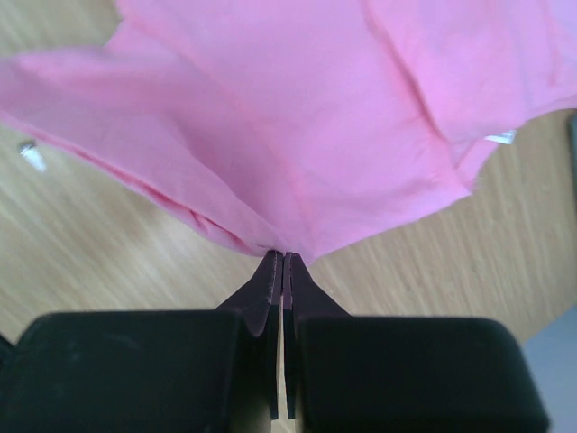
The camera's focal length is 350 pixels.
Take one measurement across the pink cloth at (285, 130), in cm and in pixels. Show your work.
True size ≈ 31.6 cm
Edge pixels: (23, 130), (506, 130)
Size in the image = 506 - 23 = 483 px
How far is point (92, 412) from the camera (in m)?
0.029
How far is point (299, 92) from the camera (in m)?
0.247
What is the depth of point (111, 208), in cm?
23.4
